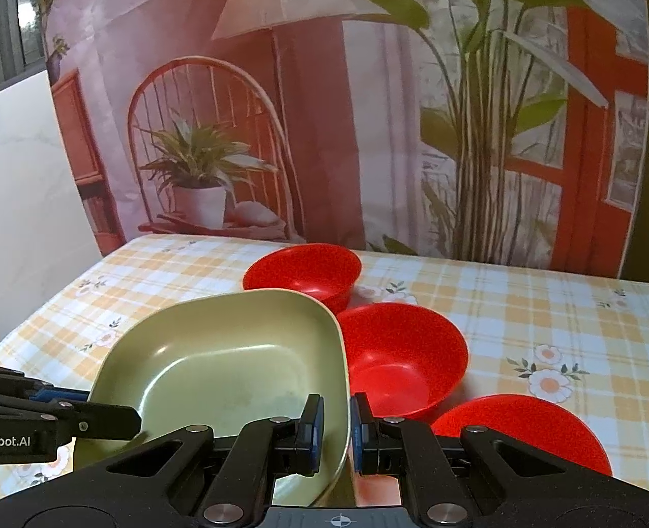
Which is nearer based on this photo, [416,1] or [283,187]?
[416,1]

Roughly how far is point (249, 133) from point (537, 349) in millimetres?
514

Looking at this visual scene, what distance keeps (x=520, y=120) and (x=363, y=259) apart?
269mm

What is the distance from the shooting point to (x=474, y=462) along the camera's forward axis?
7.1 cm

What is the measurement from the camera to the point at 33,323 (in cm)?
46.4

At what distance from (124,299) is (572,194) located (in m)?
0.612

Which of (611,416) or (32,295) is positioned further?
(32,295)

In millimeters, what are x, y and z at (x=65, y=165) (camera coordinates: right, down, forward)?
(-783, -325, 940)

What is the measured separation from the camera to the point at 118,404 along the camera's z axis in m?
0.178

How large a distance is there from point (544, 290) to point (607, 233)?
143mm

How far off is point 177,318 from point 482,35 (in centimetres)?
43.8

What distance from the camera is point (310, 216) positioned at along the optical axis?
627mm

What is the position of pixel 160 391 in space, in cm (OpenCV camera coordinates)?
(-9.3, 6.9, 19.2)

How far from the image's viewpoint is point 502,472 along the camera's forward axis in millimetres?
60

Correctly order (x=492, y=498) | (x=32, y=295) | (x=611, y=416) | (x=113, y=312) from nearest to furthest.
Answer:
(x=492, y=498) → (x=611, y=416) → (x=113, y=312) → (x=32, y=295)

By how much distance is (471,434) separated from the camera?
0.080 meters

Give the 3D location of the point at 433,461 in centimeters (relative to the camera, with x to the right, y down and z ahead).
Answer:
(2.2, 4.0, 6.9)

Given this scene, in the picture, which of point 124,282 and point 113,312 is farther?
point 124,282

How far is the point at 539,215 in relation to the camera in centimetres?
43.6

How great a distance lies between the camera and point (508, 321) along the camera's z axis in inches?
13.39

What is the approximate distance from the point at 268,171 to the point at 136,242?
294 millimetres

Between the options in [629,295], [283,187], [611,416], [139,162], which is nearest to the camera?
[611,416]

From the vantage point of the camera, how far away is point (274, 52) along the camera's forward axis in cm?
49.7
